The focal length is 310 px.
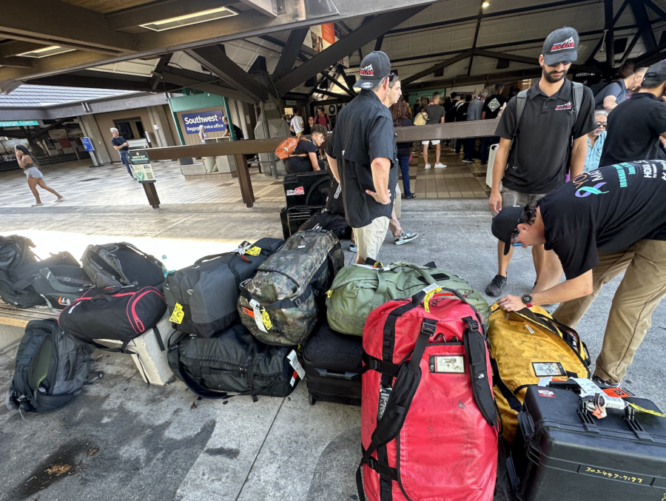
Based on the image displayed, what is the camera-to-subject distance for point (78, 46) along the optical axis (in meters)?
2.75

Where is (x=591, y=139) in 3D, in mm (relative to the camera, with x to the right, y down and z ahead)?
(2830, -1207, 3432)

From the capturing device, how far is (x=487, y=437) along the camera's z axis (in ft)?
3.83

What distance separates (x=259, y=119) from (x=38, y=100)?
1355 cm

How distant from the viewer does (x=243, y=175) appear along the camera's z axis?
6333mm

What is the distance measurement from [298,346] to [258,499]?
0.81 m

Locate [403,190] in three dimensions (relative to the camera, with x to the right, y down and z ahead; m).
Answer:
(1.35, -1.13, 5.93)

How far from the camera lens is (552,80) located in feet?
7.54

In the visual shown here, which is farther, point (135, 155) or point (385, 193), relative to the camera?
point (135, 155)

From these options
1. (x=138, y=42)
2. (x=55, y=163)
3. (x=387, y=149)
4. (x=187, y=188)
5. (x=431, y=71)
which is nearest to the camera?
(x=387, y=149)

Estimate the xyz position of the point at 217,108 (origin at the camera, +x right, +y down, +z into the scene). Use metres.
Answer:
(-4.24, -5.19, 11.50)

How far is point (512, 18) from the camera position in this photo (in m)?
10.1

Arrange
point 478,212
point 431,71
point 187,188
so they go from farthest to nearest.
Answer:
point 431,71
point 187,188
point 478,212

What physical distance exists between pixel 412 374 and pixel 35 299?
123 inches

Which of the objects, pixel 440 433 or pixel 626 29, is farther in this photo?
pixel 626 29

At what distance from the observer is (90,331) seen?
6.41 ft

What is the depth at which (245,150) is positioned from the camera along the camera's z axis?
579cm

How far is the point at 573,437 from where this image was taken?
1.05m

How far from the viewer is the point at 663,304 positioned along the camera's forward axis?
8.05 ft

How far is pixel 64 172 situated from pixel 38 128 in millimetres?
8762

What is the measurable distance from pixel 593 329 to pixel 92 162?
86.2 feet

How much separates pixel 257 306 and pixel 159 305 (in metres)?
0.83

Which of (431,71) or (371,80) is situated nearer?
(371,80)
